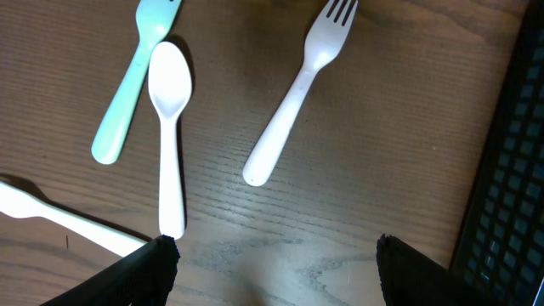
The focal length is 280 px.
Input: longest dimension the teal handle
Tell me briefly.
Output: I make the teal handle about 3.9 inches.
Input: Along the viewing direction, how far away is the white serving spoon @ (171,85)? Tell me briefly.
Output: Close to 8.1 inches.
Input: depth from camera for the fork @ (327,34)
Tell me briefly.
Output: Roughly 7.6 inches from the viewpoint.
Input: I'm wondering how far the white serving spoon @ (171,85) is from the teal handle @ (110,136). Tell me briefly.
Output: About 2.6 inches, straight-line.
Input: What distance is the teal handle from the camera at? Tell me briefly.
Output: Maybe 8.6 inches.
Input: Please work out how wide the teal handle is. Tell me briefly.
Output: 0.7 inches, roughly.
